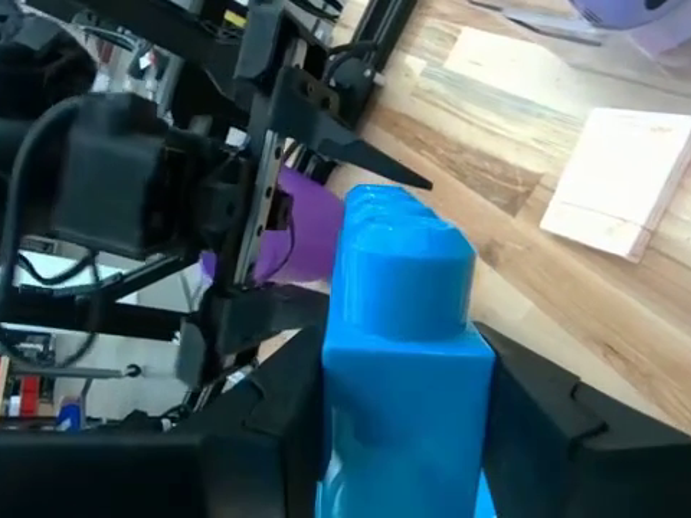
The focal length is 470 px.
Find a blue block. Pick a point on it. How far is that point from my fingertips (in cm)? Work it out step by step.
Where the fingertips would meet: pixel (398, 340), depth ≈ 10.9 cm
Blue block: pixel (408, 354), depth ≈ 8.2 cm
Forward = object depth − fingertip depth = 8.2 − 10.9 = -2.7 cm
Right of the fingertips ≈ -0.1 cm
Down from the fingertips ≈ -0.2 cm
Distance = √(forward² + right² + down²) = √((-2.7)² + (-0.1)² + (-0.2)²) = 2.7 cm
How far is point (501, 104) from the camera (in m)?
0.416
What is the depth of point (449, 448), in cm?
8.6
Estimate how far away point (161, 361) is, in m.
3.354
